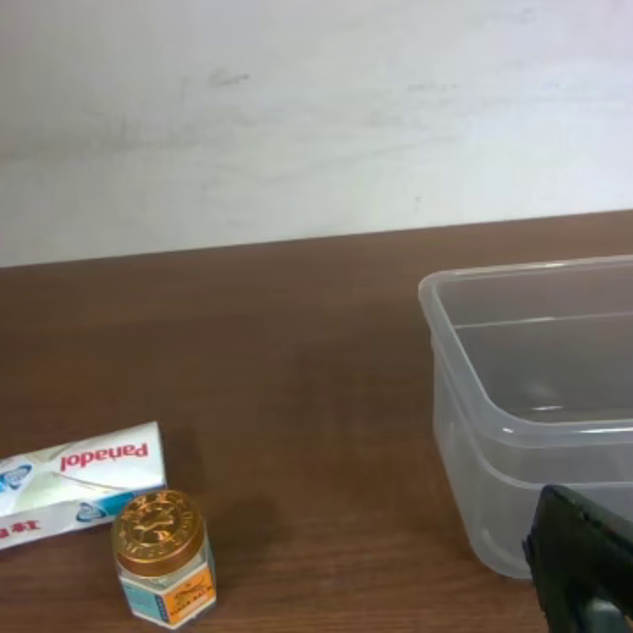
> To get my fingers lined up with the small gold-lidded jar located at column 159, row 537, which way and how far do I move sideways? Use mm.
left 42 mm
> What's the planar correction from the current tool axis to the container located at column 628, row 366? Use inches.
right 8.3 in / down 3.8 in
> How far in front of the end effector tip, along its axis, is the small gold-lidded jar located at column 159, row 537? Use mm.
approximately 103 mm
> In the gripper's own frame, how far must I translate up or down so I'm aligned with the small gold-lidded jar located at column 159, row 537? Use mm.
down 115 mm
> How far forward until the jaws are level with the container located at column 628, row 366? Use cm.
approximately 20.9 cm
